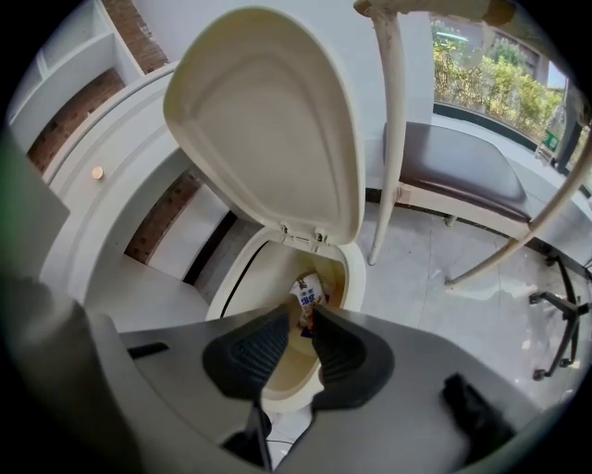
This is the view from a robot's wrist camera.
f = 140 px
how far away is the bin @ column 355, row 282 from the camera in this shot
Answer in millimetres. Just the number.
162
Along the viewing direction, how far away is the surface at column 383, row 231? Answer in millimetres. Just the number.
344
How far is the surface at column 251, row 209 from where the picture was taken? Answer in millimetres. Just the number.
223
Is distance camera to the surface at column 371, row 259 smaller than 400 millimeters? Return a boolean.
False
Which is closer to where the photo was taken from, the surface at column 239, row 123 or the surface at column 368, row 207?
surface at column 239, row 123
